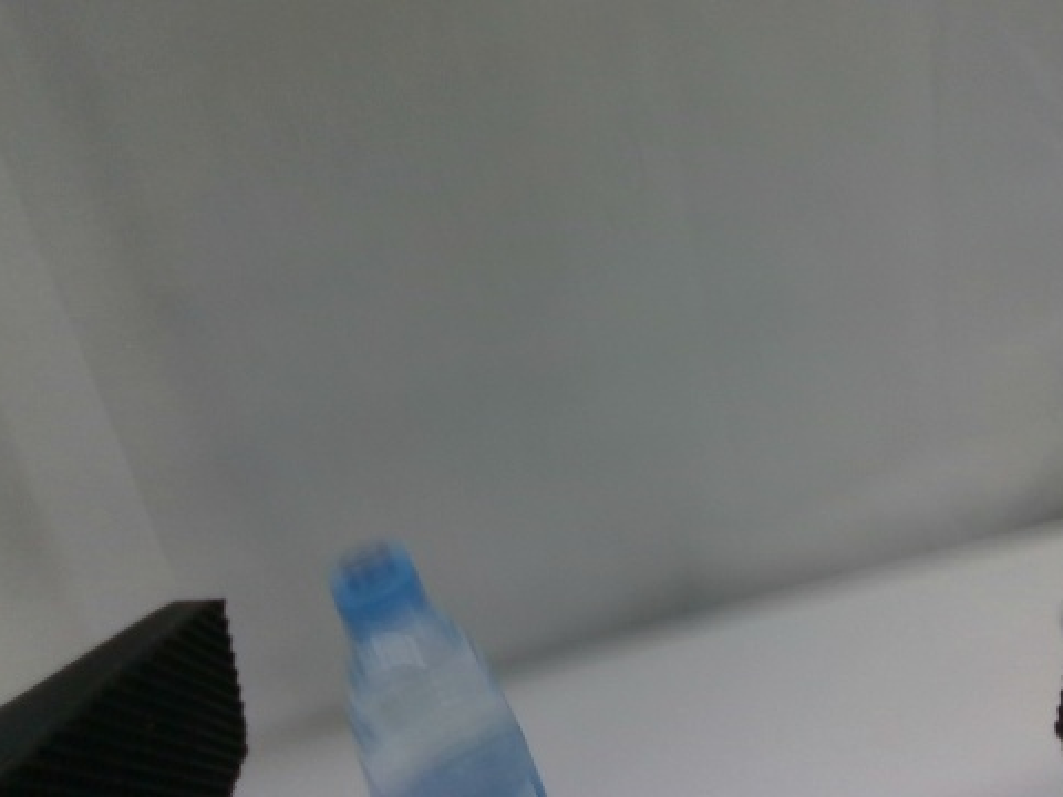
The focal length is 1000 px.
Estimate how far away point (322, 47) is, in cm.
49.5
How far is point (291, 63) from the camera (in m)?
0.496
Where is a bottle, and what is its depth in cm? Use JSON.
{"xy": [444, 749], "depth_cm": 37.5}
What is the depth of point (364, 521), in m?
0.583
